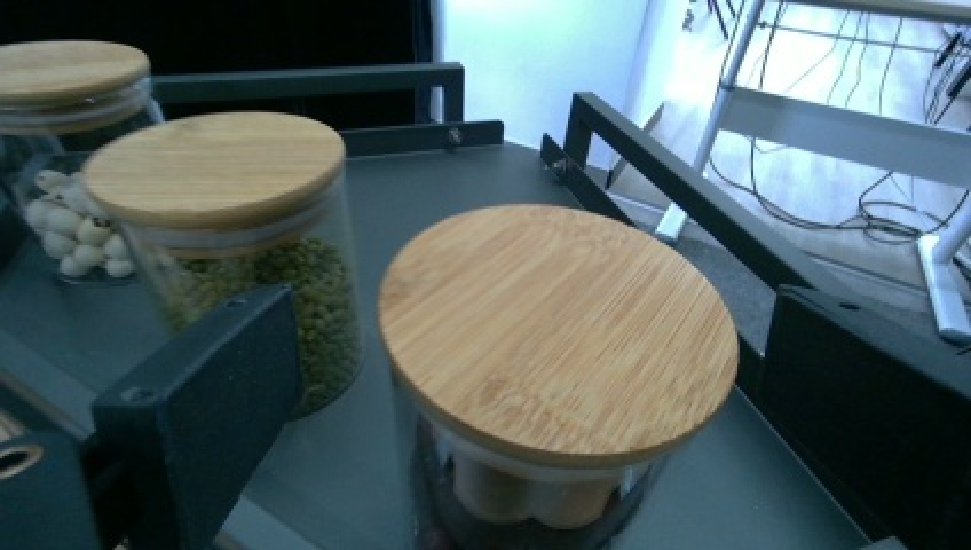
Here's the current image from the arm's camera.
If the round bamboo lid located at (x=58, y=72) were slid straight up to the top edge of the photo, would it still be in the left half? yes
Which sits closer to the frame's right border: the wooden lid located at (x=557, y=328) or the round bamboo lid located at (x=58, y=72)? the wooden lid
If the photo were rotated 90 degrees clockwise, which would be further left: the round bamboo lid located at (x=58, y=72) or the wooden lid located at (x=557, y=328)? the wooden lid
